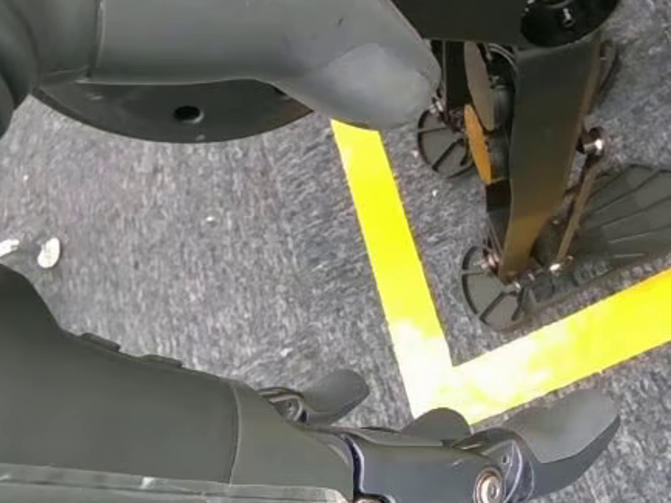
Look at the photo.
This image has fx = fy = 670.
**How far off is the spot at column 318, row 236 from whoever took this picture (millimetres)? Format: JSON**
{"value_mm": 910}

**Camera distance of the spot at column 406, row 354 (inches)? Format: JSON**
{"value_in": 30.9}

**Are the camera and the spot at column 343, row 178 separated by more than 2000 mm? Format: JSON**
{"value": false}

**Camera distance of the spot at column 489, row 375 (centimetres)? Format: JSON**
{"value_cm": 71.2}

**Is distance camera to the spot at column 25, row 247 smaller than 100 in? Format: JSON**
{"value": true}

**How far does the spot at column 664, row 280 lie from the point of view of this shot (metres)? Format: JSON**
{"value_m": 0.622}

